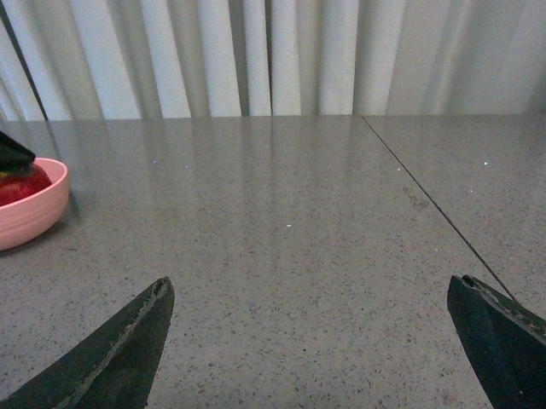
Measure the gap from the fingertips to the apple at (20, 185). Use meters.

That's about 0.328 meters.

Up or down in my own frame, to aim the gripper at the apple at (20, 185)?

You'd move down.

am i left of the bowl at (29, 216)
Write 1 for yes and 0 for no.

0

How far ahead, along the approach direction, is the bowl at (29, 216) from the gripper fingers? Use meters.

The bowl at (29, 216) is 0.177 meters ahead.

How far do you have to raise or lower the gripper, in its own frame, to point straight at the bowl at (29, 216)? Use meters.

It's 0.086 meters down.

